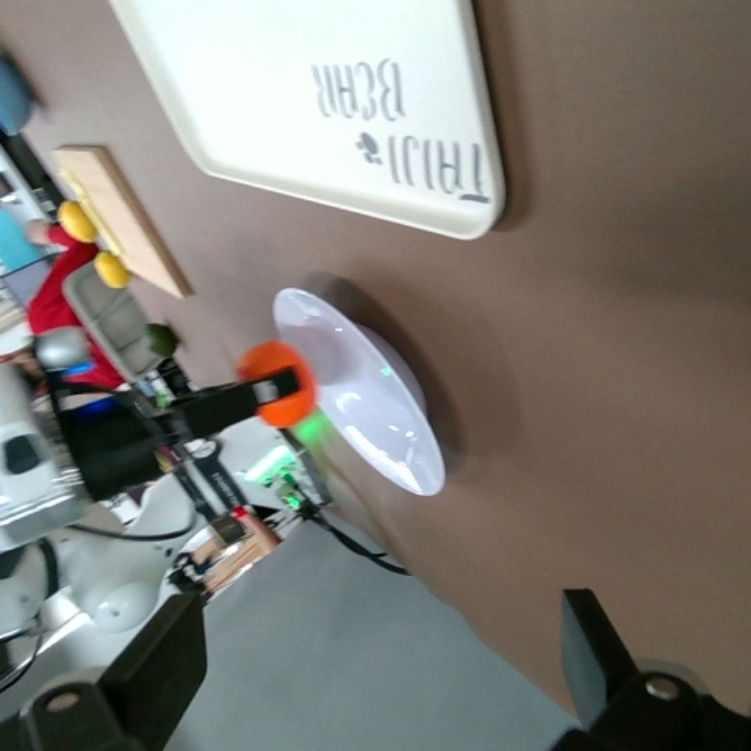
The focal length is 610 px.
How far left or right of the fingertips is the white plate near (366, 399), in cm?
About 4.1 cm to the left, I think.

What's the distance from my viewpoint to the white plate near (366, 399), in cm?
The white plate near (366, 399) sits about 58.6 cm away.

